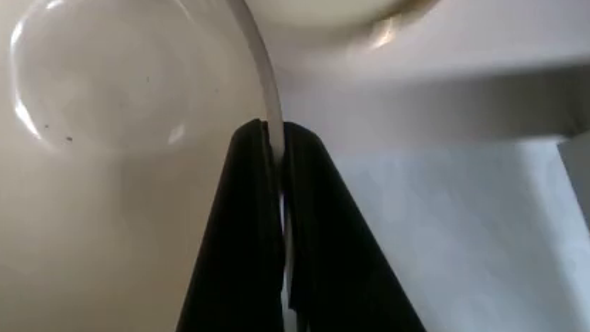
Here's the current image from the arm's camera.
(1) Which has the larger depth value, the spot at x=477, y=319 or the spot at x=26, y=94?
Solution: the spot at x=477, y=319
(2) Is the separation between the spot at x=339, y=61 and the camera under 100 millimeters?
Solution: no
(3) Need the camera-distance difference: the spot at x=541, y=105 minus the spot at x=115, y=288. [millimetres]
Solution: about 339 millimeters
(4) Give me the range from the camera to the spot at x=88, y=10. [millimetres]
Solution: about 152 millimeters
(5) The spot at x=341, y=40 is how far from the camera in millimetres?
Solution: about 261 millimeters
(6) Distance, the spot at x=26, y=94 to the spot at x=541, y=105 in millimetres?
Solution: about 480 millimeters
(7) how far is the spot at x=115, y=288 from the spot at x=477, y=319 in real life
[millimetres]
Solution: about 569 millimeters
